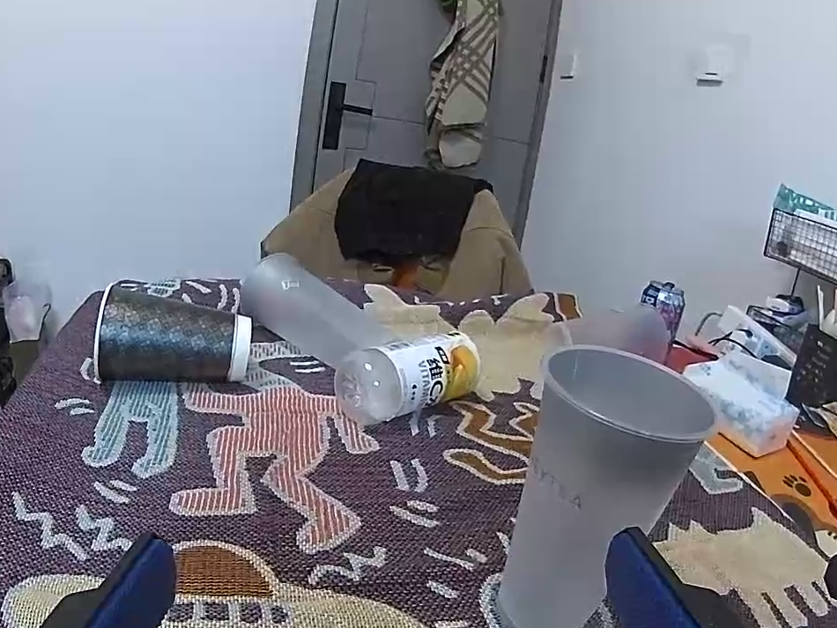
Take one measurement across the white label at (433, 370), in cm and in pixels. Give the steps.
Actual span ~ 5.7 cm
Endpoints: (424, 337), (443, 401)
Span in pixels = sqrt((443 - 424)**2 + (401 - 337)**2) = 67 px
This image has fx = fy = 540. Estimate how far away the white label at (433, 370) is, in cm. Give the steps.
Distance from the camera = focal length * actual span / span in pixels = 540 * 5.7 / 67 = 45.9 cm
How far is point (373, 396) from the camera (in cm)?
44.0
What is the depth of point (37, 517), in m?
0.281
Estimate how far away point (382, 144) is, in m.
1.759
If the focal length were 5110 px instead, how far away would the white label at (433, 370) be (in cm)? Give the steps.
Distance from the camera = focal length * actual span / span in pixels = 5110 * 5.7 / 67 = 434.7 cm
